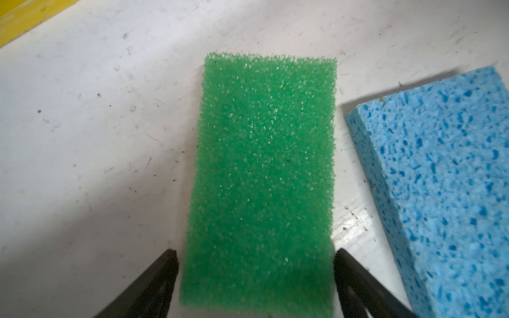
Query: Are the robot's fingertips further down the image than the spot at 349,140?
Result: yes
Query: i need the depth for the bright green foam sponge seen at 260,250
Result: 94 mm
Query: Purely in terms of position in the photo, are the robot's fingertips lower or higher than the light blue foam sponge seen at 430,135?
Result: lower
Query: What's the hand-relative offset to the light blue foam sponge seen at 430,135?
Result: right 90 mm, up 55 mm, forward 22 mm
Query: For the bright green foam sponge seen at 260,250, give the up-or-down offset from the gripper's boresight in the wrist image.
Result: up 3 mm
